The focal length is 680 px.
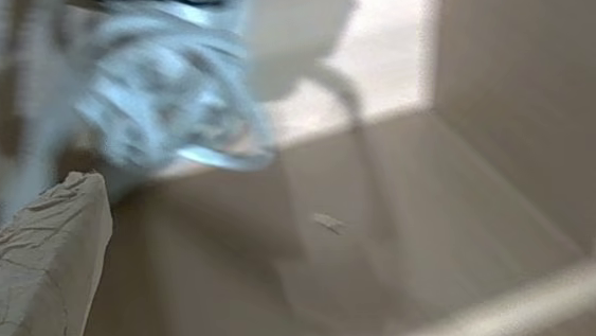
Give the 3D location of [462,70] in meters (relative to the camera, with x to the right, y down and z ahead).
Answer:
(0.069, -0.040, 0.287)

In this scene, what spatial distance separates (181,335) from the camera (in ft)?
0.730

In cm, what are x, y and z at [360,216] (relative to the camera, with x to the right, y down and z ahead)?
(2.4, 1.9, 26.0)

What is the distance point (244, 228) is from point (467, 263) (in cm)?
8.5

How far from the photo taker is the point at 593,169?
228mm

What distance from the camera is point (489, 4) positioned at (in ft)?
0.851

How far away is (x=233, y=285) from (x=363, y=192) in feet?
0.222

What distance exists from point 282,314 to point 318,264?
0.082ft

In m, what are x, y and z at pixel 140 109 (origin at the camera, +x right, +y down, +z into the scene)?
(-0.051, -0.018, 0.223)

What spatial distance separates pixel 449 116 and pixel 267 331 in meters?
0.135

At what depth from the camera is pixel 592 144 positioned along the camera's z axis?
0.227m

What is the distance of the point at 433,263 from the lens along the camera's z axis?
241mm

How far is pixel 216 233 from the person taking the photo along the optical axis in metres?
0.256

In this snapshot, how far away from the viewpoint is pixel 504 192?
0.882 ft

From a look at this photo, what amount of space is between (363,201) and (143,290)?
0.297 ft

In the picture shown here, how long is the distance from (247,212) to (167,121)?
0.178 ft

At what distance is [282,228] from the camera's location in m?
0.257

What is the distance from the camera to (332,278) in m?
0.237
